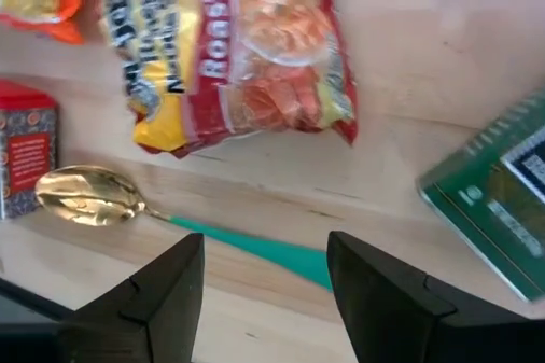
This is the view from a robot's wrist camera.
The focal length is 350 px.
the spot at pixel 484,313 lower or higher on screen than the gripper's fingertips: Lower.
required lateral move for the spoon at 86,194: Left.
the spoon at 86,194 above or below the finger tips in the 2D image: Above.
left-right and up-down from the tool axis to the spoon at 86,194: Left by 11 cm / down by 2 cm.
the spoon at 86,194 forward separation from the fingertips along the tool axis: 11 cm.
